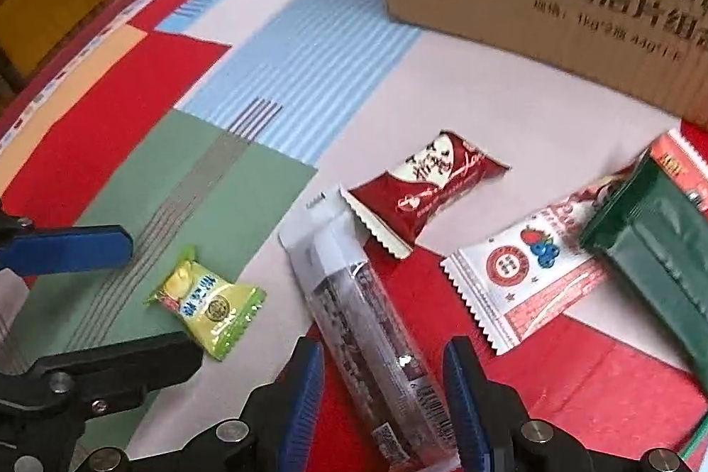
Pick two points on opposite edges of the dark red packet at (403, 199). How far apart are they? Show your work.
True span ~ 5.0 cm
Endpoints: (368, 230), (469, 144)
Span in pixels = sqrt((469 - 368)**2 + (230 - 144)**2) = 133 px
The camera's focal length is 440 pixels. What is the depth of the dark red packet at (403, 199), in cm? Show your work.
Depth = focal length * true span / span in pixels = 440 * 5.0 / 133 = 16.5 cm
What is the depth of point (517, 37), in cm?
19.4
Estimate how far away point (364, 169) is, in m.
0.18
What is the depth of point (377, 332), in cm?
13.2
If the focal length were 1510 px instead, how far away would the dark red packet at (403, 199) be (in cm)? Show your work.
Depth = focal length * true span / span in pixels = 1510 * 5.0 / 133 = 56.8 cm
